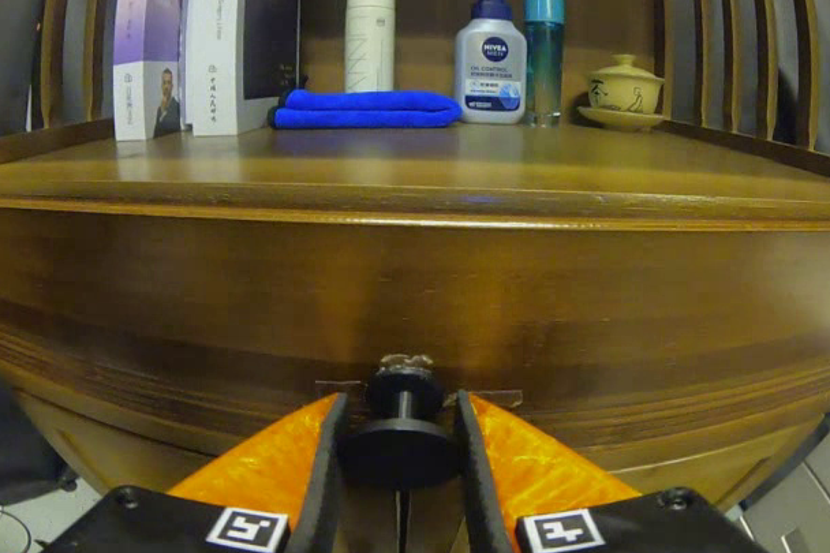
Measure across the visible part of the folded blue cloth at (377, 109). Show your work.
Real size ≈ 13.3 cm
Opposite edges: (276, 109), (459, 109)
Size in pixels = 459 − 276 = 183 px
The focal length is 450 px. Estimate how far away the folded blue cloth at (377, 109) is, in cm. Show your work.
Depth = focal length × real size ÷ size in pixels = 450 × 13.3 ÷ 183 = 32.7 cm
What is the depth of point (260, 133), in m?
0.283
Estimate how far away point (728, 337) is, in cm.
14.2
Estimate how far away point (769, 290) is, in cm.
13.1
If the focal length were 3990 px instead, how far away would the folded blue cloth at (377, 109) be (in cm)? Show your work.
Depth = focal length × real size ÷ size in pixels = 3990 × 13.3 ÷ 183 = 290.0 cm
